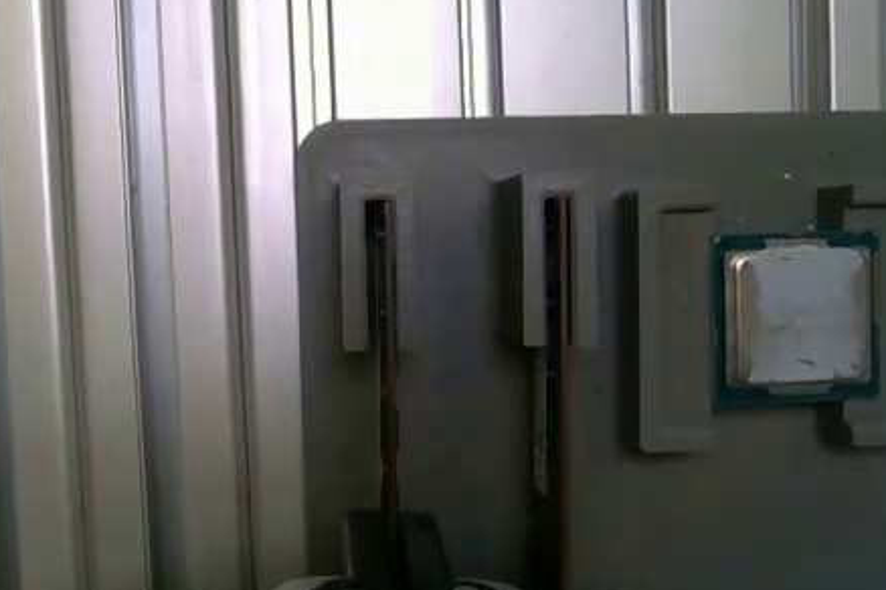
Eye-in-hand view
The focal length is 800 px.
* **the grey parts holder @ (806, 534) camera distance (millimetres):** 183
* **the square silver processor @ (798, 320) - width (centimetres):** 3.2
